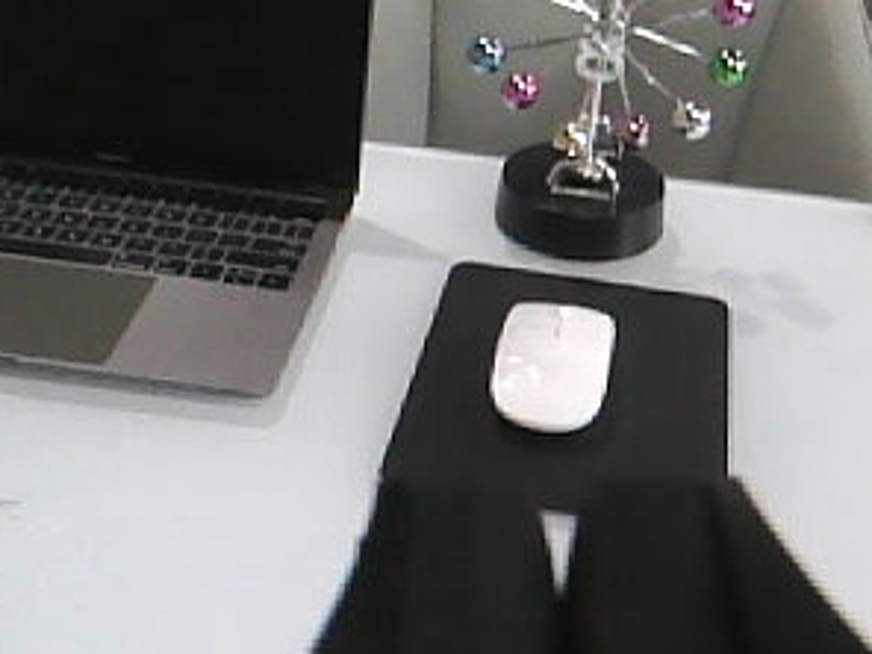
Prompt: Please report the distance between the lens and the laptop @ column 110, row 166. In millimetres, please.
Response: The laptop @ column 110, row 166 sits about 890 mm away.

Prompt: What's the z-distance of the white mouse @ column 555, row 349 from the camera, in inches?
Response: 29.2 in from the camera.

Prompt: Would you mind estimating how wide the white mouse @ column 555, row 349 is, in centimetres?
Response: My estimate is 5.7 cm.

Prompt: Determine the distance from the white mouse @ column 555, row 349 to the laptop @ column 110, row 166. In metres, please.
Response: ~0.324 m

